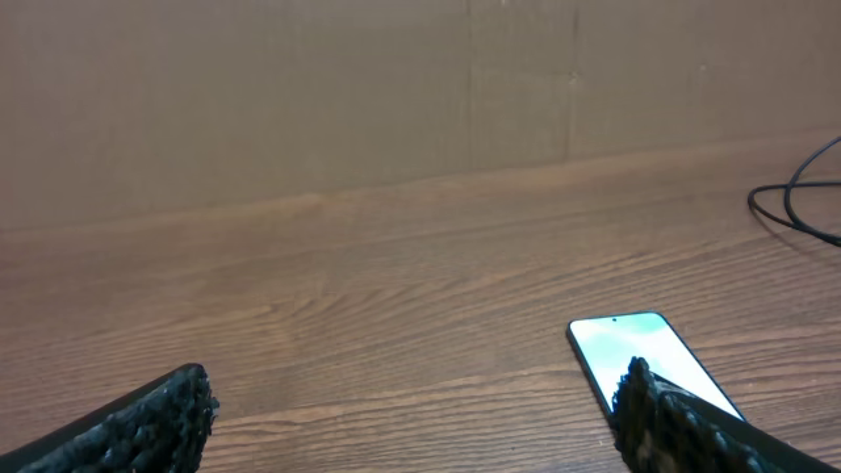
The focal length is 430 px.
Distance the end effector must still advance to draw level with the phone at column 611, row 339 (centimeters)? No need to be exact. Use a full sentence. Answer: The approach-axis offset between the TCP and the phone at column 611, row 339 is 18 cm.
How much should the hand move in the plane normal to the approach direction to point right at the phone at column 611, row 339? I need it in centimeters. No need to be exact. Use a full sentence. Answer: The sideways and vertical offset from the gripper's axis to the phone at column 611, row 339 is 14 cm right and 13 cm down.
